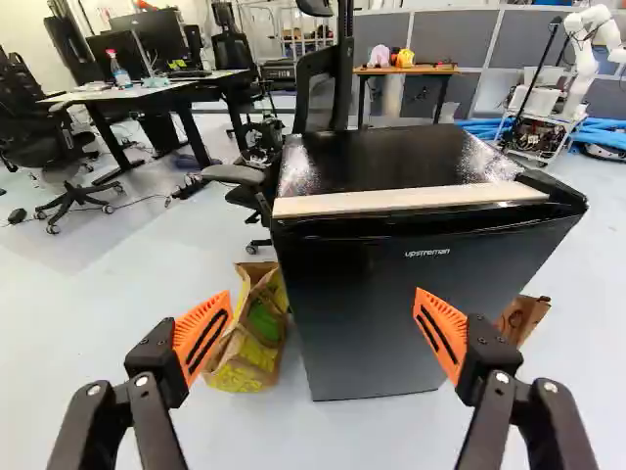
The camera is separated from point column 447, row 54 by 2.3 metres.
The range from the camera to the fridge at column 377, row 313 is 0.5 metres.
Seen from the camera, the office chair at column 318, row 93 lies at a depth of 0.7 metres.
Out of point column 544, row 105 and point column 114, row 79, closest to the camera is point column 114, row 79.
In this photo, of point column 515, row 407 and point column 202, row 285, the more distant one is point column 202, row 285.
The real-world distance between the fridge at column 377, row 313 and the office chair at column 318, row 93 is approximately 0.7 metres.
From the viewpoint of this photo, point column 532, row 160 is 2.2 metres away.
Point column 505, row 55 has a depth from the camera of 2.3 metres.
